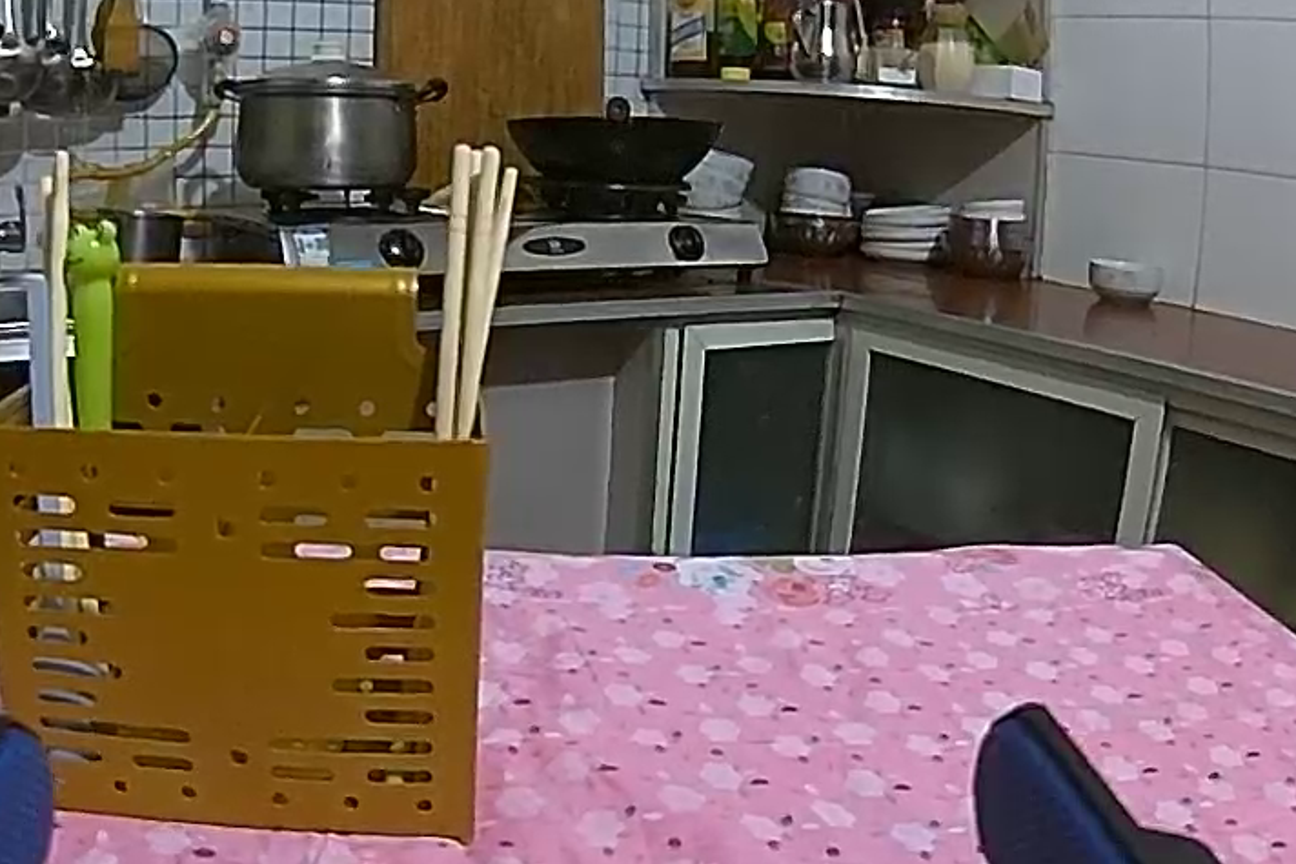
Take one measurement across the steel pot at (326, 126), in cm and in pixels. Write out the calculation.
True size: about 16.9 cm
Edge pixels: (329, 60), (338, 191)
Size in the image = sqrt((338 - 329)^2 + (191 - 60)^2) = 131 px
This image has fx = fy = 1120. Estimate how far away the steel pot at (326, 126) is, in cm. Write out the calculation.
Distance from the camera = focal length * true size / size in the image = 1120 * 16.9 / 131 = 144.5 cm
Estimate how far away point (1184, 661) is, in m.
0.44
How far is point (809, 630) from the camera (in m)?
0.48
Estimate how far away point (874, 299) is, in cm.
150.6
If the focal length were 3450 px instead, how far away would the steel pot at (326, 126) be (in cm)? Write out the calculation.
Distance from the camera = focal length * true size / size in the image = 3450 * 16.9 / 131 = 445.1 cm
